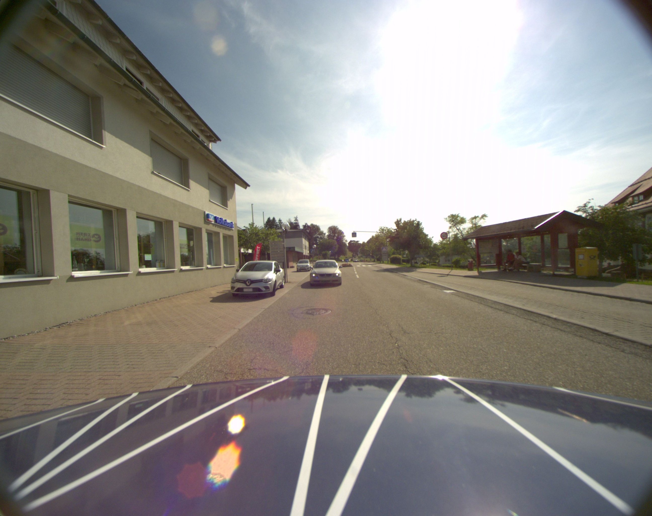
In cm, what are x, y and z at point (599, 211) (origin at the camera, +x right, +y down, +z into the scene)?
(2776, -498, 2332)

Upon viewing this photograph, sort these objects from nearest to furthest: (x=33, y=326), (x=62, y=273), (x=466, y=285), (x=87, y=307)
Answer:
(x=33, y=326)
(x=62, y=273)
(x=87, y=307)
(x=466, y=285)

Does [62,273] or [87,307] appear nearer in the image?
[62,273]

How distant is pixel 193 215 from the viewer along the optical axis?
10.5 meters

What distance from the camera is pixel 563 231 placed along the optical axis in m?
11.6

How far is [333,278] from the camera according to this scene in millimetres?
13286

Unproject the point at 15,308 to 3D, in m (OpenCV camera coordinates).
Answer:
(-6.11, 0.93, 4.49)

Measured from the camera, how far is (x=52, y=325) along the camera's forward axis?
5065 millimetres

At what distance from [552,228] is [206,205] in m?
17.6

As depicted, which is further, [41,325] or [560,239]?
[560,239]

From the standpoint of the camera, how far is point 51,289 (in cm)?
510

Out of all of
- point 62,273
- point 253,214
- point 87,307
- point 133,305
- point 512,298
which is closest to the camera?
point 62,273

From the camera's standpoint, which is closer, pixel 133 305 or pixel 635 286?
pixel 133 305

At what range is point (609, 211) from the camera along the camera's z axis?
23.6 meters

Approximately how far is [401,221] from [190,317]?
27.1m

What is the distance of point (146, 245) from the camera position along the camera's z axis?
8.69 meters

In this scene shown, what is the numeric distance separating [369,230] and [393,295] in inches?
1290

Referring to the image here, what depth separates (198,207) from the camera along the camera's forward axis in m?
10.8

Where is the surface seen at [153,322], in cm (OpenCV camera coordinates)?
(-461, 164, 606)

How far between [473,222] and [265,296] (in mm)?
72690

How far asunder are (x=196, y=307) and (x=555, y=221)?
16.3 meters

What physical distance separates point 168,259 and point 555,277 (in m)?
17.3

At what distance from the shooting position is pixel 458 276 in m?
14.9
